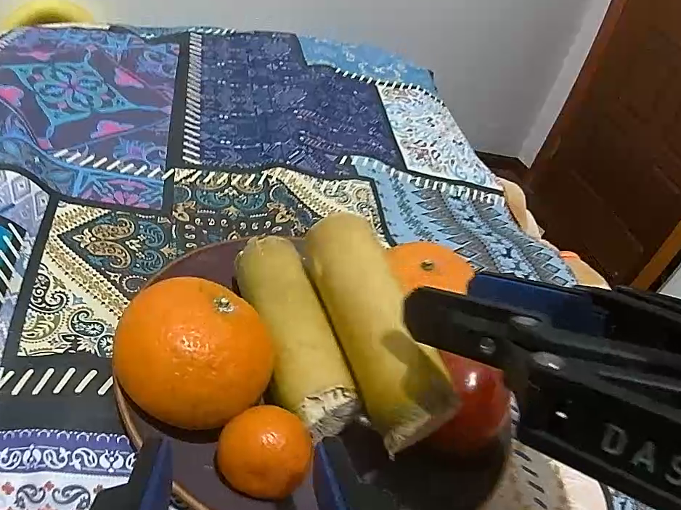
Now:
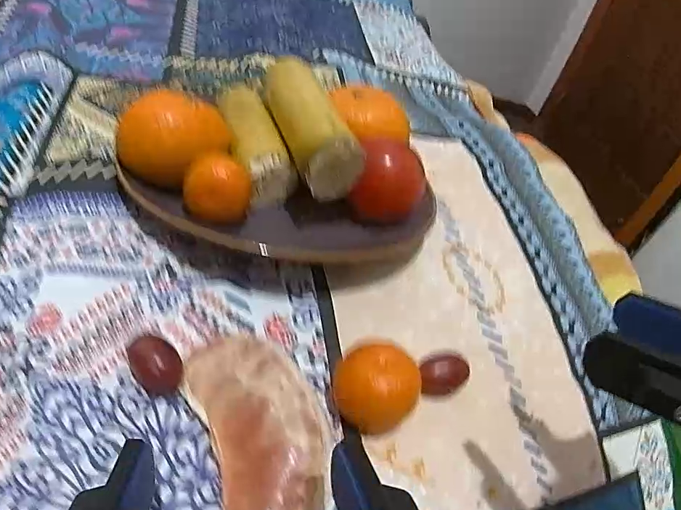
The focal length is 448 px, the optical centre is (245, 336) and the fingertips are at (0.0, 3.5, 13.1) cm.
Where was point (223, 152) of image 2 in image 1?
[270, 400]
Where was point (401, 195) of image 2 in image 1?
[487, 426]
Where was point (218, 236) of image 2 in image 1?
out of view
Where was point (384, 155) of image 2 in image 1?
[469, 375]
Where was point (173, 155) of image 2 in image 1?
[199, 404]
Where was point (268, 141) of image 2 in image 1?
[327, 364]
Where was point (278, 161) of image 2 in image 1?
[342, 400]
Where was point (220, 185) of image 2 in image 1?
[271, 461]
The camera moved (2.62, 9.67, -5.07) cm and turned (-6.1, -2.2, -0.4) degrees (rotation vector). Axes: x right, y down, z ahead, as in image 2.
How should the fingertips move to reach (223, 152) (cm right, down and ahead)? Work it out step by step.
Same point in image 1: (270, 400)
Lens distortion: small
Without the rotation = (270, 400) rotated by (6.1, 2.2, 0.4) degrees = (287, 352)
Shift in y = 352 - 152 = 200 px
Pixels from centre = 352 - 336 = 16 px
Depth = (focal length * move down - pixels from centre * move ahead) / shift = (448 * 9.67 - 16 * (-5.07)) / 200 = (4332.16 - (-81.12)) / 200 = 4413.28 / 200 = 22.1 cm
Right of the camera: about -1.1 cm
Down from the camera: about -9.6 cm
Offset = (right, down, depth) - fingertips = (-1.1, -9.6, 22.1) - (0.0, 3.5, 13.1) = (-1.1, -13.1, 9.0) cm
Would closing now pinch that exact spot? no
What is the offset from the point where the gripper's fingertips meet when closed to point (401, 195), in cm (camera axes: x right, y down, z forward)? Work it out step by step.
Same point in image 1: (487, 426)
Lens distortion: too large to triangulate
Depth: about 21.8 cm
Right of the camera: about 8.2 cm
Down from the camera: about -7.4 cm
Offset = (right, down, depth) - fingertips = (8.2, -7.4, 21.8) - (0.0, 3.5, 13.1) = (8.2, -10.9, 8.7) cm
Would closing now pinch that exact spot? no
